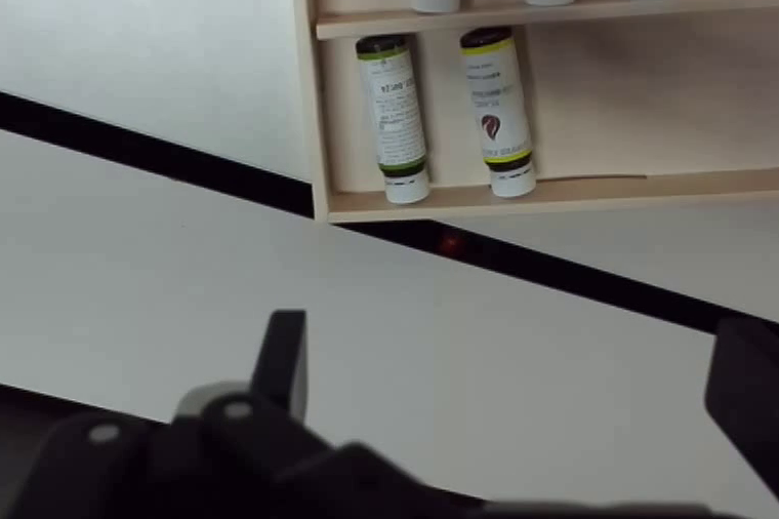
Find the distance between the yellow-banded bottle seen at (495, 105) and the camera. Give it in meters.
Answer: Close to 0.344 m.
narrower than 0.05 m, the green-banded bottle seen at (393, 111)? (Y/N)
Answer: Y
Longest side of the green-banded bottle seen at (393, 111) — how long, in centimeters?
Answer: It comes to about 8.0 cm.
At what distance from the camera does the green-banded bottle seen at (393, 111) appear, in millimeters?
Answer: Maybe 343 mm.
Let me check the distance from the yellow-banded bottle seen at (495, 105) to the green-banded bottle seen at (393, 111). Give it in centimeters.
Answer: Roughly 4.7 cm in a straight line.
